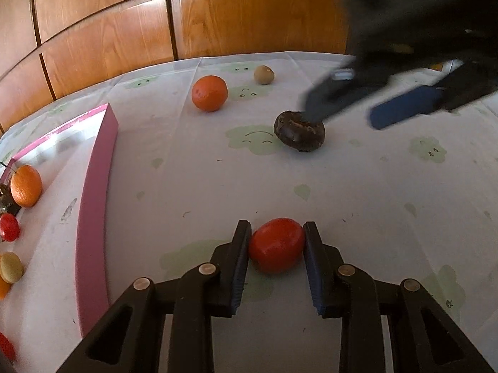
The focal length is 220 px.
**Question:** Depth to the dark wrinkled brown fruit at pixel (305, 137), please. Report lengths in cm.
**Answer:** about 16.1 centimetres

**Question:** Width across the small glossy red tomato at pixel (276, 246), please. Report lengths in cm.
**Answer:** about 2.9 centimetres

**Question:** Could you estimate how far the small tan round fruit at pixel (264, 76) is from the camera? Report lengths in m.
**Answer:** about 0.263 metres

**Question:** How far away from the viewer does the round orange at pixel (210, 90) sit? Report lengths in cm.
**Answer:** about 20.2 centimetres

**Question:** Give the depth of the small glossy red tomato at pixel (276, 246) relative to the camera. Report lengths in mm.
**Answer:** about 98 millimetres

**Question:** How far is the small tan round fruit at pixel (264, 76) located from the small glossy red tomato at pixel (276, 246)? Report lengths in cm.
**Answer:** about 22.8 centimetres

